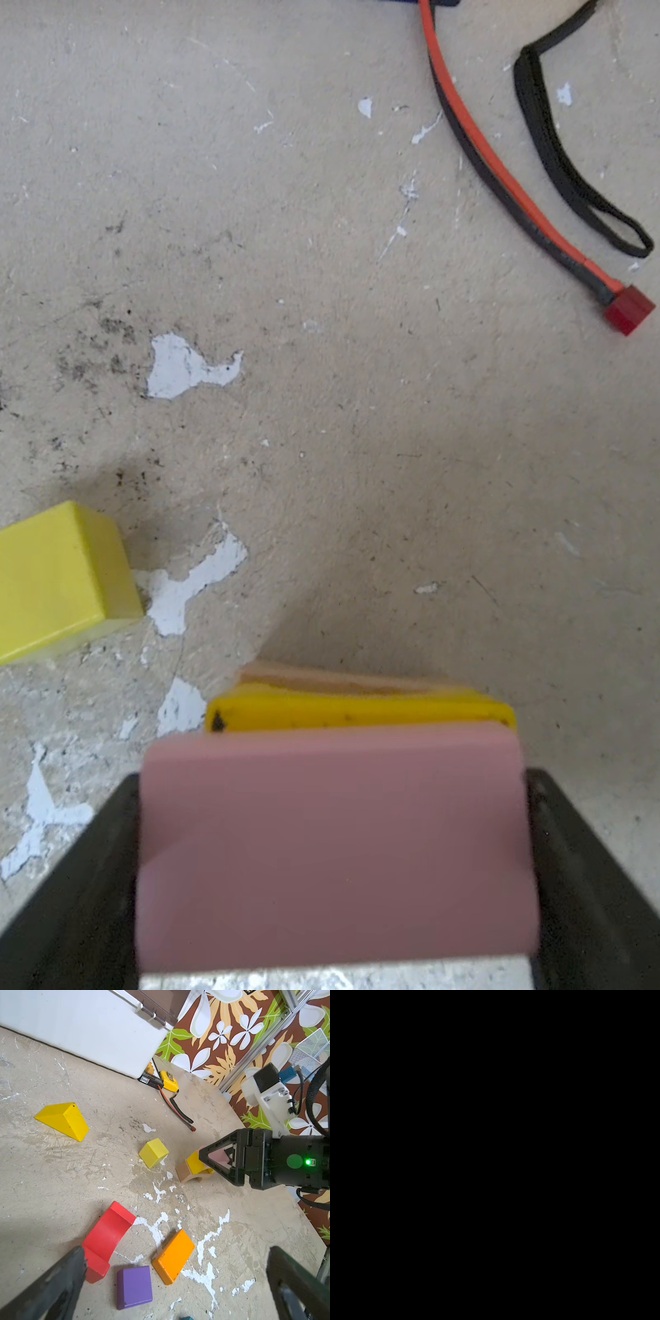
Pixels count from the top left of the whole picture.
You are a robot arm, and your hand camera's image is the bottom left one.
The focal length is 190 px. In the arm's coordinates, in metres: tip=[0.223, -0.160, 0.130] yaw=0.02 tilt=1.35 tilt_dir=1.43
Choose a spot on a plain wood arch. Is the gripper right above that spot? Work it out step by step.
Plain wood arch: at (185, 1171)
Going straight down, the gripper lands at: (90, 1306)
Offset right in the picture ≈ 0.095 m
Offset up in the picture ≈ 0.179 m
Picture right, in the arm's axes = (cos(yaw), sin(yaw)) = (cos(0.02), sin(0.02)) = (1.000, 0.020)
Picture up, in the arm's axes = (-sin(yaw), cos(yaw)) = (-0.020, 1.000)
Move = offset right · picture right + offset up · picture up = 0.095 · (1.000, 0.020) + 0.179 · (-0.020, 1.000) = (0.091, 0.181) m
New position = tip + move = (0.223, -0.160) + (0.091, 0.181) = (0.314, 0.021) m
Distance to move = √(0.091² + 0.181²) = 0.203 m
Lined up (within 0.02 m)? 0.203 ≥ 0.02, so no
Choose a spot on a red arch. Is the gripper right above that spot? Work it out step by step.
Red arch: at (107, 1238)
Going straight down, the gripper lands at: (90, 1306)
Offset right in the picture ≈ -0.004 m
Offset up in the picture ≈ 0.050 m
Picture right, in the arm's axes = (cos(yaw), sin(yaw)) = (cos(0.02), sin(0.02)) = (1.000, 0.020)
Picture up, in the arm's axes = (-sin(yaw), cos(yaw)) = (-0.020, 1.000)
Move = offset right · picture right + offset up · picture up = -0.004 · (1.000, 0.020) + 0.050 · (-0.020, 1.000) = (-0.005, 0.050) m
New position = tip + move = (0.223, -0.160) + (-0.005, 0.050) = (0.218, -0.110) m
Distance to move = √((-0.005)² + 0.050²) = 0.050 m
Lined up (within 0.02 m)? 0.050 ≥ 0.02, so no
